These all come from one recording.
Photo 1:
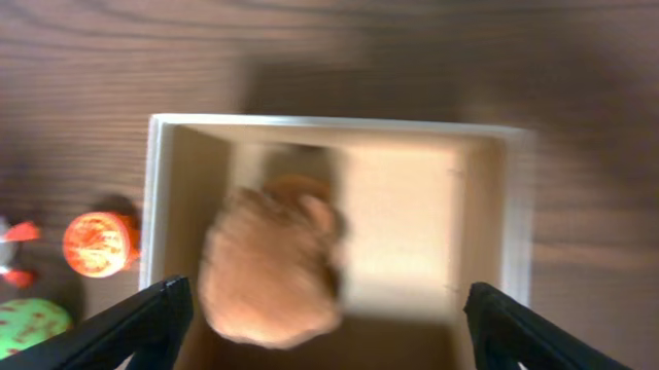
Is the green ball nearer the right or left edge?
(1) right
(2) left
2
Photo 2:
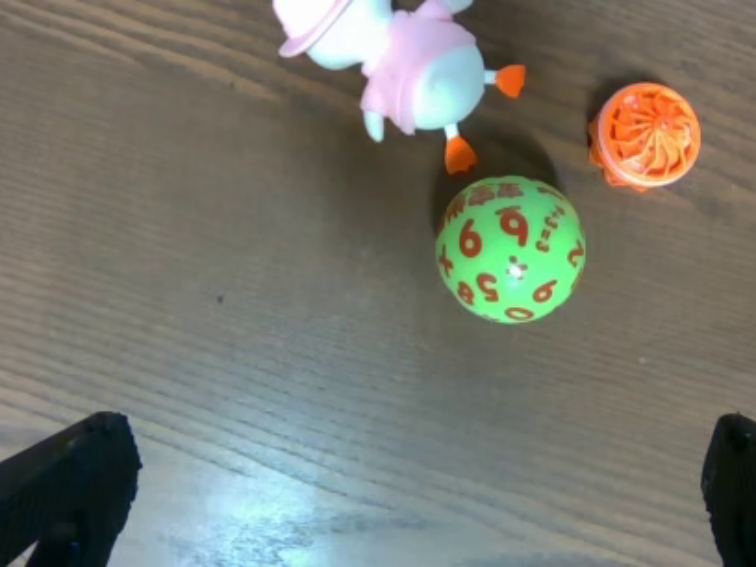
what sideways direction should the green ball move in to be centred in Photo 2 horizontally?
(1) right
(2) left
2
